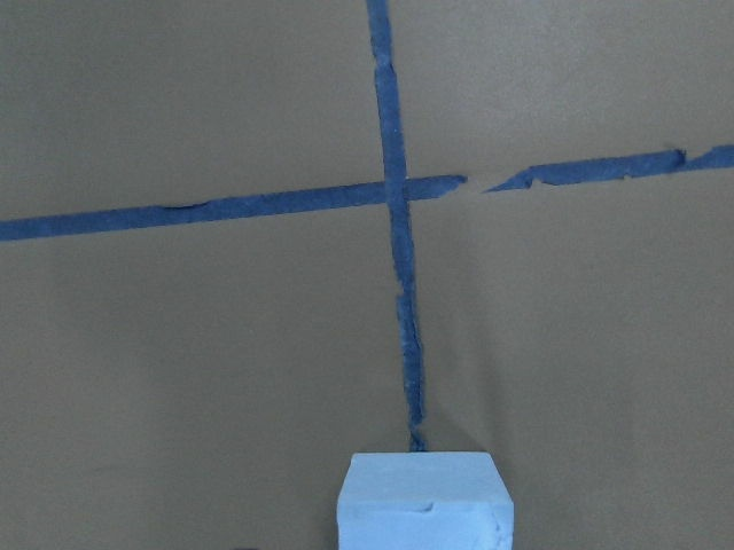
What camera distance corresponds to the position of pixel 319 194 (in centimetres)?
23.9

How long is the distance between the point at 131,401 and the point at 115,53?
164 millimetres

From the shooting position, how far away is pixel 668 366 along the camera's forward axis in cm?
22.6

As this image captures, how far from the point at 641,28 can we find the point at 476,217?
0.111 metres

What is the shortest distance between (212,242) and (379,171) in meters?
0.083

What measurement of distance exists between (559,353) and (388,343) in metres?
0.074

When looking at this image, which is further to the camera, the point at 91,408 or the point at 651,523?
the point at 91,408

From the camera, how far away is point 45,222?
0.248 m

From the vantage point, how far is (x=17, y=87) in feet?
0.834

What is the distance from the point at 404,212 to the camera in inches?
9.29

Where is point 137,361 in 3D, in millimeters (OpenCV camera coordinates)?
(-106, 41, 243)

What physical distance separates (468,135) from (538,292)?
0.076 metres

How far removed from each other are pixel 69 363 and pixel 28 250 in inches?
2.25

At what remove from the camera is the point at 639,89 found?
23.2cm

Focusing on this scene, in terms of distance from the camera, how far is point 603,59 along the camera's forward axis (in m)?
0.233

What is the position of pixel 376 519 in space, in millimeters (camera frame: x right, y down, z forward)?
(3, 79, 170)

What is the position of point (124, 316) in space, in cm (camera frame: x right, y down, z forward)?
(-11.3, 2.0, 24.5)

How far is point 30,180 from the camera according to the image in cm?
25.0

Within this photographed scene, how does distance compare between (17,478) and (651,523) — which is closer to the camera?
(651,523)

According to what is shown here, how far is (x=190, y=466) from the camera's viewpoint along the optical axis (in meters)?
0.239
